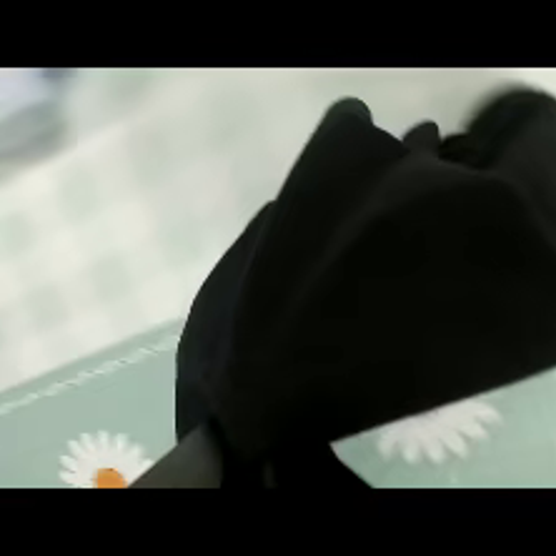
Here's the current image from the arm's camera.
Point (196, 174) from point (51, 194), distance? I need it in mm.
151 millimeters
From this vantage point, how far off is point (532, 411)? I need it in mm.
475 millimeters
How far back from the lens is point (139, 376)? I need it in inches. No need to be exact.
22 inches
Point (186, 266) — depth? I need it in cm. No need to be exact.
52 centimeters
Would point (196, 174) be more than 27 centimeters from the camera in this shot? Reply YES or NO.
YES
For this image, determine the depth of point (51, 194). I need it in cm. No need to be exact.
54 centimeters
